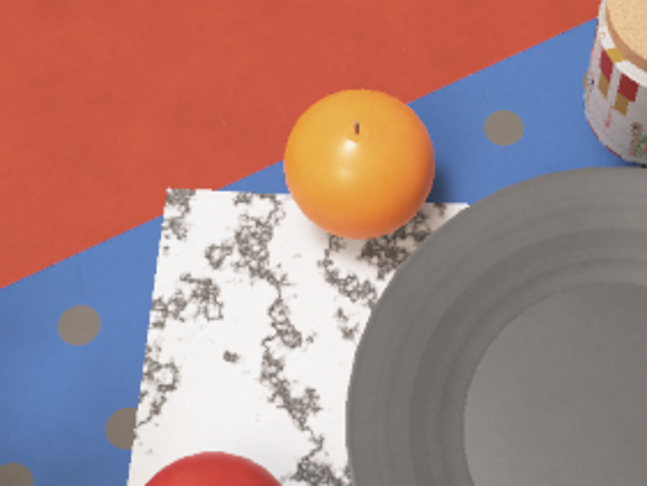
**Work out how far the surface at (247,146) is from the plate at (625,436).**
979 millimeters

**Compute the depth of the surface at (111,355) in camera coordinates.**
819 millimeters

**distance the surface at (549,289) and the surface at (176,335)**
185 millimeters

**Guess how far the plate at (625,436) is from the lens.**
783 millimeters

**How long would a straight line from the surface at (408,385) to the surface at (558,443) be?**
77 millimeters

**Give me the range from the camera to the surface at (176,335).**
821 millimeters

